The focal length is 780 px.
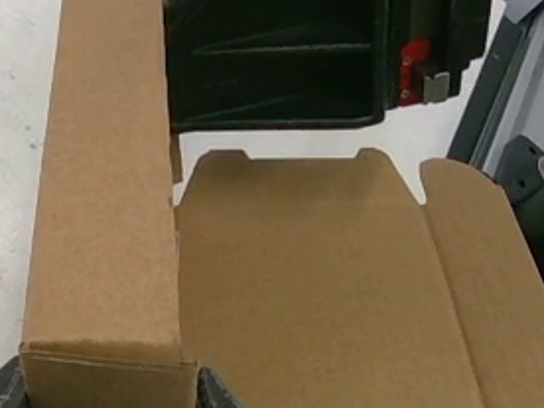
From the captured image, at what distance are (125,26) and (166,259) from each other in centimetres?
7.2

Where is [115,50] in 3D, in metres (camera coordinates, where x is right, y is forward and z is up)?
(-0.033, 0.165, 0.032)

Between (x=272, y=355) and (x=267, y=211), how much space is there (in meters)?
0.056

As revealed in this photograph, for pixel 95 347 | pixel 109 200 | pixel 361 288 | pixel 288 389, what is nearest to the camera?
pixel 95 347

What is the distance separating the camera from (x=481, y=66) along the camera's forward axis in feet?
2.028

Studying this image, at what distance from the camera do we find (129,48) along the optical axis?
166mm

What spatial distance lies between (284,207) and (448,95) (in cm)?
6.2

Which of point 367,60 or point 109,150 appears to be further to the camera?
point 367,60

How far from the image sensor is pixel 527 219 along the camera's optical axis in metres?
0.473

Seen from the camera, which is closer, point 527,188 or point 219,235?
point 219,235

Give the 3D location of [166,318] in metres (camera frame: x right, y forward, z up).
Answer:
(-0.015, 0.112, -0.017)

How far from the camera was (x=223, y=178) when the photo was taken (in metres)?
0.262

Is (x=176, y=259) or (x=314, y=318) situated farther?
(x=314, y=318)

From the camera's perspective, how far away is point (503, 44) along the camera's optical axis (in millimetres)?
656

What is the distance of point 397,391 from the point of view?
0.208m

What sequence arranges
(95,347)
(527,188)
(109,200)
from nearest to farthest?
(95,347)
(109,200)
(527,188)

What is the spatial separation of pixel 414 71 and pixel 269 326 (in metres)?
0.078

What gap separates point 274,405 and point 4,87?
227 mm

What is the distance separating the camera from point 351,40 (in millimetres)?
212

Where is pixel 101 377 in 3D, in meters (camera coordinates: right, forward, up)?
(-0.024, 0.108, -0.025)

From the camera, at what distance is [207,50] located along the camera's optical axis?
21.4 cm

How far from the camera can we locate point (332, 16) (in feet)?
0.698

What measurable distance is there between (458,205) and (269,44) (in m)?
0.090
